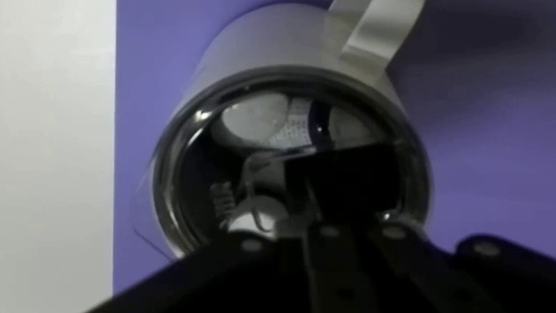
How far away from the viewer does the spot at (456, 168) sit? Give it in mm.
279
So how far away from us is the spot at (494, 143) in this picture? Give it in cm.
27
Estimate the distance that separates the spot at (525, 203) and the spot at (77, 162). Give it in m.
0.22
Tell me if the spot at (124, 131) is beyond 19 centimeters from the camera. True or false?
True
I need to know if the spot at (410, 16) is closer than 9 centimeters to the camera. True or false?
False
